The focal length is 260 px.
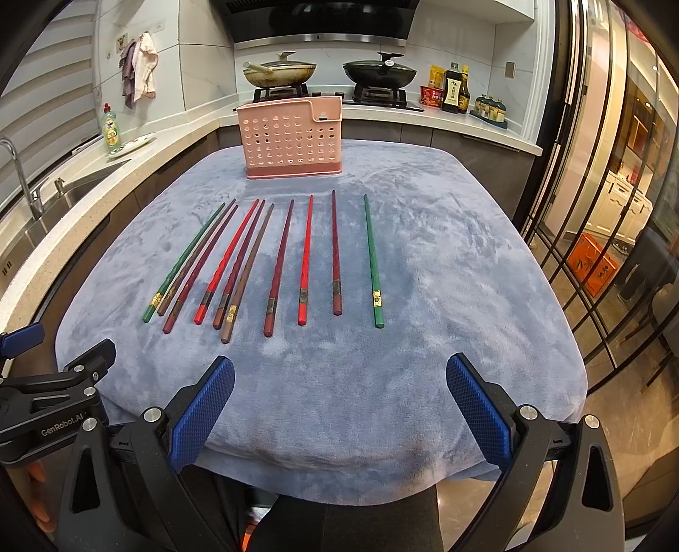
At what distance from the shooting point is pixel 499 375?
19.2 cm

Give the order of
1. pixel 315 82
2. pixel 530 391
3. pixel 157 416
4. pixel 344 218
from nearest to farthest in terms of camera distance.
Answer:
pixel 157 416, pixel 530 391, pixel 344 218, pixel 315 82

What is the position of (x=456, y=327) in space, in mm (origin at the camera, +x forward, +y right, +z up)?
(229, 109, -39)

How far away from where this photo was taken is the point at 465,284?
0.878ft

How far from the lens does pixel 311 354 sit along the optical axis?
0.212 metres

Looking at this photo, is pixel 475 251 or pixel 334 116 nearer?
pixel 475 251

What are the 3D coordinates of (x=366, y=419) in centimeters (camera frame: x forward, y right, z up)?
(17.5, 1.8, -9.8)

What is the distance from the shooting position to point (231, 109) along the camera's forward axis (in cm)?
86.6

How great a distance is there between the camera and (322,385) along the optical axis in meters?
0.194

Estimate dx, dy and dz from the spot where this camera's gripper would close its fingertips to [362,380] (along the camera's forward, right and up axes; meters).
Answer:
(0.067, 0.015, -0.037)

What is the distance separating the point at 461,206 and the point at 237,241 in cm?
35.0

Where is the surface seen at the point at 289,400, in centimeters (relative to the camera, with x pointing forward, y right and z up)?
(18.5, -3.9, -8.7)

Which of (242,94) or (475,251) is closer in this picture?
(475,251)

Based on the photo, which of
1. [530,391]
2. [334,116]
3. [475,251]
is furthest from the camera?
[334,116]

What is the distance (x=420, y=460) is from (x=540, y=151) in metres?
1.245

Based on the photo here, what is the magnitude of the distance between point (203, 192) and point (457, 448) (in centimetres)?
53.7

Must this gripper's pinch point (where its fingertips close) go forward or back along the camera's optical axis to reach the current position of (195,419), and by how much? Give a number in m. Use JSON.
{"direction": "back", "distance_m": 0.058}

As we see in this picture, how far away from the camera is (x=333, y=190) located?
41.3cm

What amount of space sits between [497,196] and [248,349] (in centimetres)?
119.8

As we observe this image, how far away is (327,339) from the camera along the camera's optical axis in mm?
222

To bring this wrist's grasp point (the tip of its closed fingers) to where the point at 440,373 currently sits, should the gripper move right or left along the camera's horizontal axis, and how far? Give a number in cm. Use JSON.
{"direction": "right", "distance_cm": 8.1}

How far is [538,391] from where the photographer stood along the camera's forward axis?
0.576 ft

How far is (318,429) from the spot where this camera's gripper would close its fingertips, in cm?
8.0

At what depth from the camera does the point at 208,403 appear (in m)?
0.083

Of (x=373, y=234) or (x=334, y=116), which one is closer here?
(x=373, y=234)

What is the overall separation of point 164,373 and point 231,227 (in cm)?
22.3

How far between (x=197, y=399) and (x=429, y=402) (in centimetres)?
16.6
